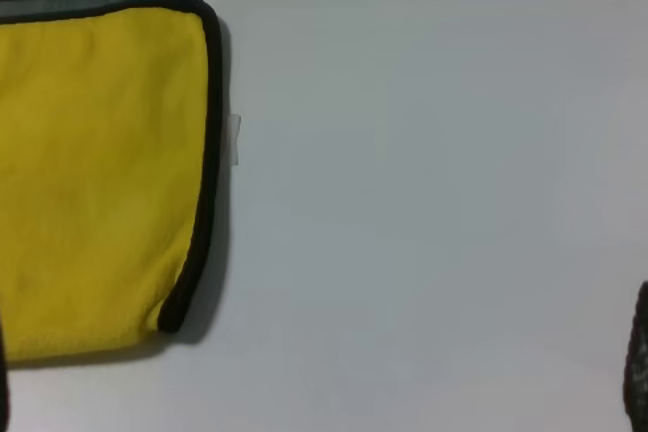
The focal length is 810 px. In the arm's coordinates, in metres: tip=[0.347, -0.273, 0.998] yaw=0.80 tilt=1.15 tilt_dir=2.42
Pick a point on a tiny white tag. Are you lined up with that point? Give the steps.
Tiny white tag: at (235, 135)
Where the gripper would land if lowered straight down: below the image
Gap right in the image ≈ -0.051 m
Gap up in the image ≈ 0.275 m
Image right, in the arm's axes = (cos(yaw), sin(yaw)) = (cos(0.80), sin(0.80)) = (0.697, 0.717)
Image up, in the arm's axes = (-sin(yaw), cos(yaw)) = (-0.717, 0.697)
Move = gap right × image right + gap up × image up = -0.051 × (0.697, 0.717) + 0.275 × (-0.717, 0.697) = (-0.233, 0.155) m
Target = tip + move = (0.347, -0.273) + (-0.233, 0.155) = (0.114, -0.118) m
Distance to move = √((-0.233)² + 0.155²) = 0.280 m
Lined up (within 0.02 m)? 0.280 ≥ 0.02, so no
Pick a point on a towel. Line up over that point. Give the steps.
Towel: at (37, 167)
Where the gripper would land if lowered straight down: below the image
Gap right in the image ≈ -0.163 m
Gap up in the image ≈ 0.250 m
Image right, in the arm's axes = (cos(yaw), sin(yaw)) = (cos(0.80), sin(0.80)) = (0.697, 0.717)
Image up, in the arm's axes = (-sin(yaw), cos(yaw)) = (-0.717, 0.697)
Move = gap right × image right + gap up × image up = -0.163 × (0.697, 0.717) + 0.250 × (-0.717, 0.697) = (-0.293, 0.057) m
Target = tip + move = (0.347, -0.273) + (-0.293, 0.057) = (0.054, -0.216) m
Distance to move = √((-0.293)² + 0.057²) = 0.298 m
Lined up to begin with (within 0.02 m)? 0.298 ≥ 0.02, so no
